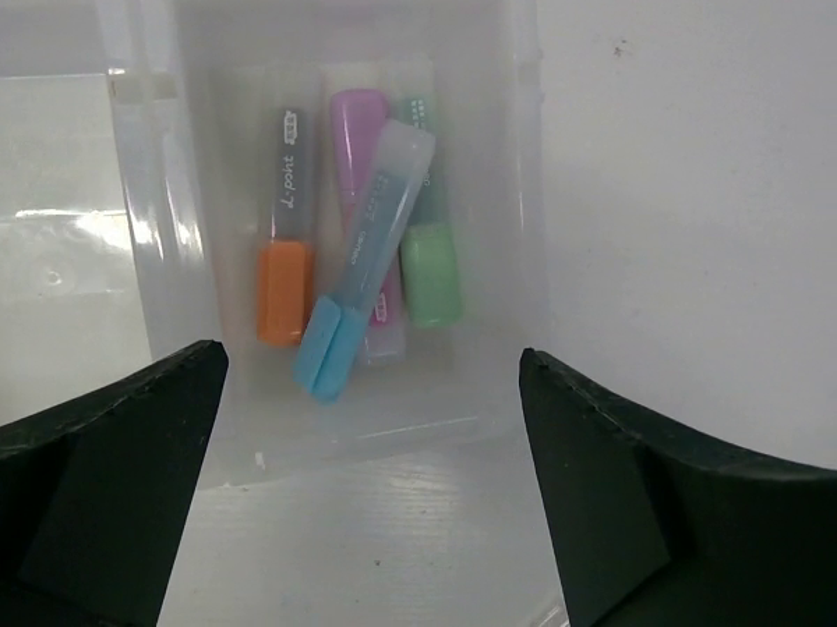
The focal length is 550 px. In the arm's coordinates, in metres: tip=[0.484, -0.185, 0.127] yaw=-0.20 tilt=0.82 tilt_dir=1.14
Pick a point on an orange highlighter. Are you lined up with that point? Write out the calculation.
Orange highlighter: at (283, 257)
Where the gripper would land, going straight down: (328, 318)
Error right in the picture: about -0.019 m
Error up in the picture: about 0.026 m
Picture right, in the arm's axes = (cos(yaw), sin(yaw)) = (cos(-0.20), sin(-0.20)) = (0.980, -0.199)
Picture up, in the arm's axes = (-sin(yaw), cos(yaw)) = (0.199, 0.980)
Move = error right * picture right + error up * picture up = -0.019 * (0.980, -0.199) + 0.026 * (0.199, 0.980) = (-0.013, 0.029) m
Goal = tip + move = (0.484, -0.185) + (-0.013, 0.029) = (0.471, -0.156) m
Distance to move = sqrt((-0.013)^2 + 0.029^2) = 0.032 m
Lined up (within 0.02 m)? 0.032 >= 0.02, so no
